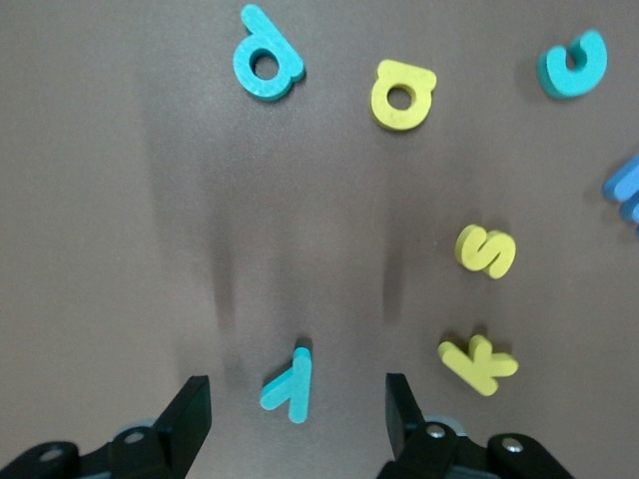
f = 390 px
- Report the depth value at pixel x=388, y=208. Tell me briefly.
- 17.0cm.
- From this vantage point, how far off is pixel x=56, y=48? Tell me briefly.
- 15.3cm or so.
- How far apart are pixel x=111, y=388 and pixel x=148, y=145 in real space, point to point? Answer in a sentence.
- The distance is about 11.5cm.
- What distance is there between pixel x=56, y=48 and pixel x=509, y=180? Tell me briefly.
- approx 19.5cm
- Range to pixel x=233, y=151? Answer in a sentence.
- It's about 16.2cm away.
